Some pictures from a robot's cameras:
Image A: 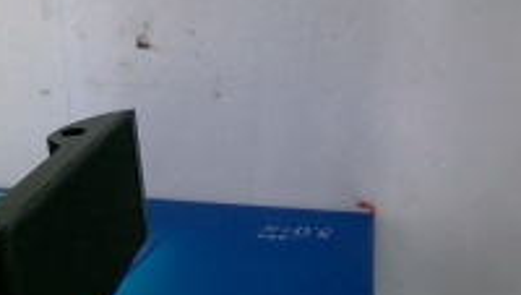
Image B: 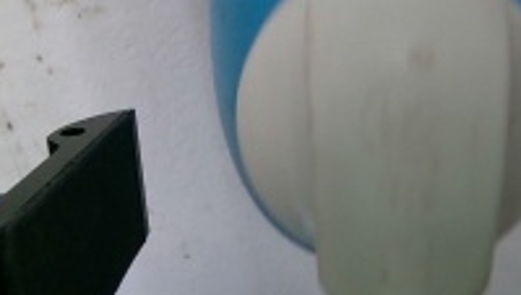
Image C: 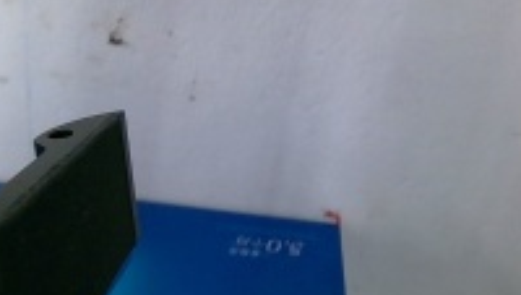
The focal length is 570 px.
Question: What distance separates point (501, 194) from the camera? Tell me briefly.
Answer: Somewhere near 279 millimetres.

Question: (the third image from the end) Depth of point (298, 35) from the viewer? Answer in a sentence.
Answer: Point (298, 35) sits about 264 millimetres away.

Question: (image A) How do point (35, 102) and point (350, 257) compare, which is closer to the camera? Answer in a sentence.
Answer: That's point (350, 257).

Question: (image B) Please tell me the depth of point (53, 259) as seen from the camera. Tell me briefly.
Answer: 81 millimetres or so.

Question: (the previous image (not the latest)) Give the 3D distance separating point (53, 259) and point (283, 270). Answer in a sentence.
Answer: That's roughly 241 millimetres.

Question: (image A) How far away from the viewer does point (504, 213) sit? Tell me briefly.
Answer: Approximately 268 millimetres.

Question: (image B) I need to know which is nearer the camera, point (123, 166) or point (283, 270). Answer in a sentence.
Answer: I'd say point (123, 166).

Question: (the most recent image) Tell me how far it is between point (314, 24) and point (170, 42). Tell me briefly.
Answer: approx 66 millimetres

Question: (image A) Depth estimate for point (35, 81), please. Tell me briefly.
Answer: Estimated at 296 millimetres.

